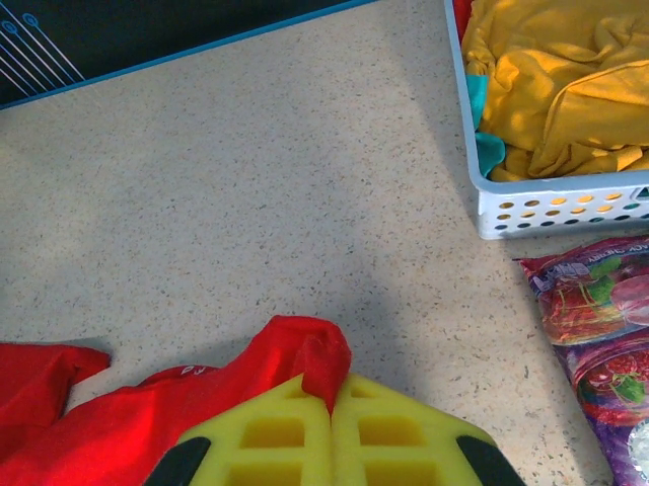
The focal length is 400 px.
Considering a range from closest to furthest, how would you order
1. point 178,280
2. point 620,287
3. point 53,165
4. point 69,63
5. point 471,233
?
point 620,287 < point 471,233 < point 178,280 < point 53,165 < point 69,63

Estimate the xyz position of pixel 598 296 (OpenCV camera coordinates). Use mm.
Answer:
(158, 28, 227)

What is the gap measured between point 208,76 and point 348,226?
312 millimetres

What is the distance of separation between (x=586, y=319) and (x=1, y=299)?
528 millimetres

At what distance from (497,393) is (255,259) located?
0.214m

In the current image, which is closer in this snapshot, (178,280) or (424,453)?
(424,453)

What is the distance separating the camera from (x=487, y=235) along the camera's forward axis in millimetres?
291

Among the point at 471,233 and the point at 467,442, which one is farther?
the point at 471,233

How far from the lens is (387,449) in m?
0.060

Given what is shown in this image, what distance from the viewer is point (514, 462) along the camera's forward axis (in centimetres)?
23.0

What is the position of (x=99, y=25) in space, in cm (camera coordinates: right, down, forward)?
(-31.6, -30.9, 54.8)

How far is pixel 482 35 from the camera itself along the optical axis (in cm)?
31.0

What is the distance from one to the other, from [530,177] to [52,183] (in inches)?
20.86

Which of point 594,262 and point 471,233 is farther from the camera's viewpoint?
point 471,233

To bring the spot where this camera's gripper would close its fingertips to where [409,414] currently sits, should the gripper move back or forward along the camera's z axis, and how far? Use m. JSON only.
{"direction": "back", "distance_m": 0.022}

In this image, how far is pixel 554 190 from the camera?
0.703 ft

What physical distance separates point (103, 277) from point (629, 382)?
0.422m

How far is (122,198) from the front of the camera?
17.26 inches

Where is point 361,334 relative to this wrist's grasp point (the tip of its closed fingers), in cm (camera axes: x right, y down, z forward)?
(2.5, 3.0, 19.8)

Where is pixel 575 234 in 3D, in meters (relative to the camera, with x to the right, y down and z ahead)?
(0.178, -0.009, 0.281)

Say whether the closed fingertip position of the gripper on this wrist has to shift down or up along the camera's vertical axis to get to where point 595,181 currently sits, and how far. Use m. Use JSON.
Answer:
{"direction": "up", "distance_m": 0.070}

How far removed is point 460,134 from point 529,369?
0.677 feet

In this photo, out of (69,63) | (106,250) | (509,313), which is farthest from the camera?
(69,63)

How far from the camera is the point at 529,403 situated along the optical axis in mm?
242

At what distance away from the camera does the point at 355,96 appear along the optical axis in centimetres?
41.3

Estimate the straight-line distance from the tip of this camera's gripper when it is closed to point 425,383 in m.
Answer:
0.191

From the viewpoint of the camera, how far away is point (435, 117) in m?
0.370
